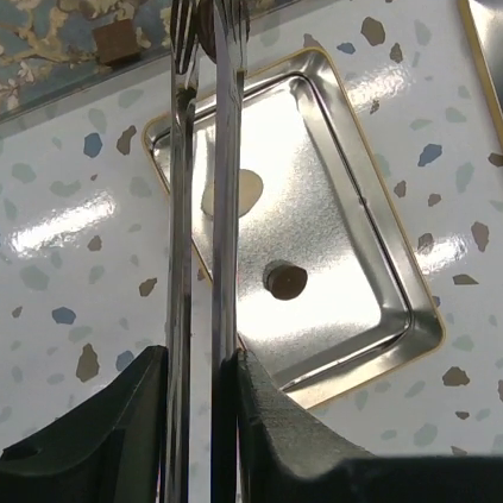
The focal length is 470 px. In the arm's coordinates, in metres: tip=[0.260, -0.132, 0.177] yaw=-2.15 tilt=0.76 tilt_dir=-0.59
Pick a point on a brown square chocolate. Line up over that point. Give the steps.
Brown square chocolate: at (115, 42)
Spot straight below the gripper: (206, 294)
Gap right in the image ~ -0.054 m
Gap up in the image ~ 0.154 m
Image right, in the arm's axes = (cos(yaw), sin(yaw)) = (cos(-2.15), sin(-2.15)) = (-0.547, -0.837)
Image up, in the arm's axes = (-sin(yaw), cos(yaw)) = (0.837, -0.547)
Move = gap right * image right + gap up * image up = -0.054 * (-0.547, -0.837) + 0.154 * (0.837, -0.547) = (0.158, -0.039) m
Target = tip + move = (0.260, -0.132) + (0.158, -0.039) = (0.418, -0.171) m
Distance to move = sqrt(0.158**2 + (-0.039)**2) = 0.163 m
Lined up to begin with (within 0.02 m)? 0.163 >= 0.02, so no
